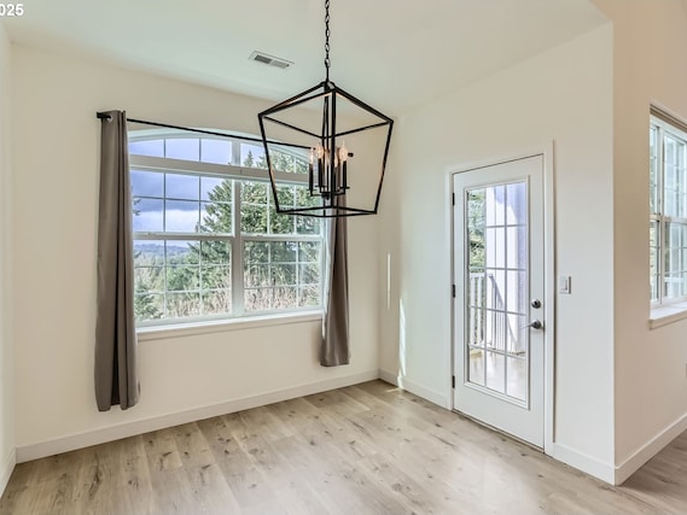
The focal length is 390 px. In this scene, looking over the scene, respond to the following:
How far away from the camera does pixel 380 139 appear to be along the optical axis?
4.21 meters

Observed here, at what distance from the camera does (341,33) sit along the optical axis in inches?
101

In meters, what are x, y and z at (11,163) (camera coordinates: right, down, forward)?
(-2.20, -0.62, 2.64)

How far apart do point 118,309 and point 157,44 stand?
6.17 feet

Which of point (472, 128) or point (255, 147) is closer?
point (472, 128)

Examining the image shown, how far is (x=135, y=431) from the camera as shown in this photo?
3.07 metres

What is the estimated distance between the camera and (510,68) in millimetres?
2873

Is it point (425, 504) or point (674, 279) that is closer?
point (425, 504)

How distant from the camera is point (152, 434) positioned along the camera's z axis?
3.08 meters

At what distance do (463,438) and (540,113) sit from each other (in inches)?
96.2

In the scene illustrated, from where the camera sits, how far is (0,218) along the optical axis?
243 cm

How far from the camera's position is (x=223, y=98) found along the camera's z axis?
11.3 ft

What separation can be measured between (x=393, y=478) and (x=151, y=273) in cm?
245

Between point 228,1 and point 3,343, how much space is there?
248 centimetres

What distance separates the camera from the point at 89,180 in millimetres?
2908

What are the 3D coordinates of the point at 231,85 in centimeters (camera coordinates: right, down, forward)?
(-95, -147, 333)

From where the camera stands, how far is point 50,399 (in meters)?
2.79

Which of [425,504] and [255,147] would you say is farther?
[255,147]

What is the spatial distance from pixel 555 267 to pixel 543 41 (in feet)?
4.94

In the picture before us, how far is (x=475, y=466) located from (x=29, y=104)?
388cm

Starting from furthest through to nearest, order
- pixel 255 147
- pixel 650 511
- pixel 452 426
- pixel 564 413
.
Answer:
pixel 255 147 → pixel 452 426 → pixel 564 413 → pixel 650 511

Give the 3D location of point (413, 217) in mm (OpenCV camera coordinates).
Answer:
(698, -395, 3822)

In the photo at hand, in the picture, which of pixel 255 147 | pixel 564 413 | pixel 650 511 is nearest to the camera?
pixel 650 511
